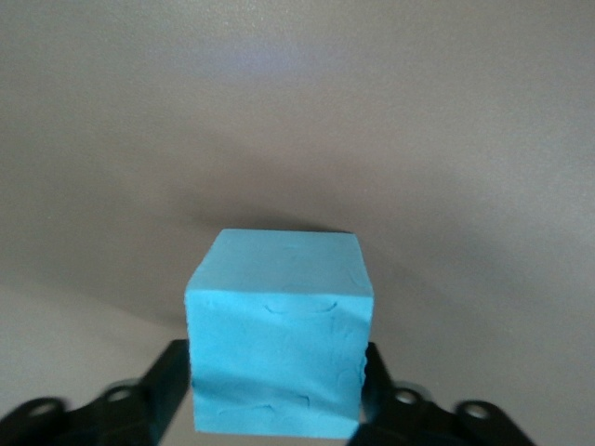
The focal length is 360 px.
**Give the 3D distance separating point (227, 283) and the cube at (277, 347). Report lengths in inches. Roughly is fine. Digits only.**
1

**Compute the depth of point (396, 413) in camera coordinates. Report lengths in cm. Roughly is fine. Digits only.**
10

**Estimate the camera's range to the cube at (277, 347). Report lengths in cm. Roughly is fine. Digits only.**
12

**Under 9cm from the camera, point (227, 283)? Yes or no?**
No

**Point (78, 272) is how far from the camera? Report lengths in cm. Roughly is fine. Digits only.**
17

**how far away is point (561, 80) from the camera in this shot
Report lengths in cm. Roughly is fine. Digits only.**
14

